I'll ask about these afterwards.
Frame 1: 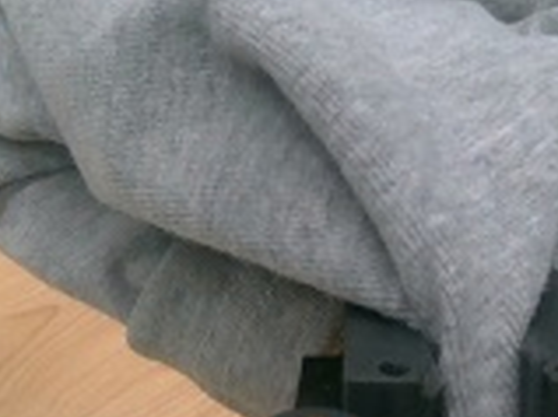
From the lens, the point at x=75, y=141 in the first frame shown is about ten centimetres away.
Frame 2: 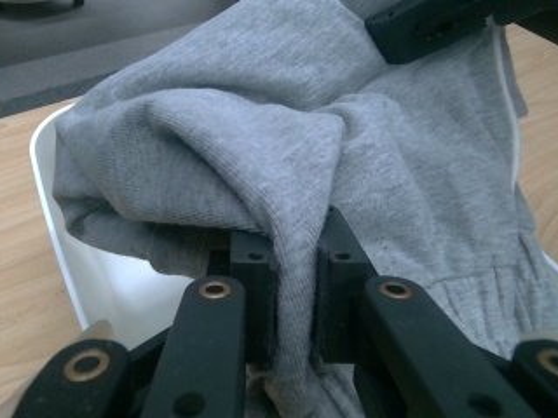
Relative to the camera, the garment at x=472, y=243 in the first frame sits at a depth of nine centimetres.
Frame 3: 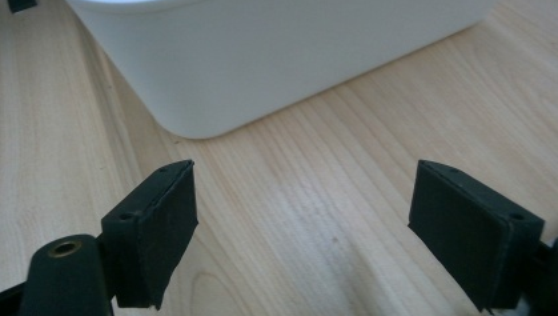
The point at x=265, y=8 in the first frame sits nine centimetres from the camera.
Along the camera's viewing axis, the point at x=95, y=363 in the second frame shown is six centimetres out.
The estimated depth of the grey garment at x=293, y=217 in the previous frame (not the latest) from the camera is nine centimetres.
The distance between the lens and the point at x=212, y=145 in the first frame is ten centimetres.
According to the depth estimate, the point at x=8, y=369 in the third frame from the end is twenty-eight centimetres from the camera.
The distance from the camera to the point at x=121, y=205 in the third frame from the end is ten centimetres.
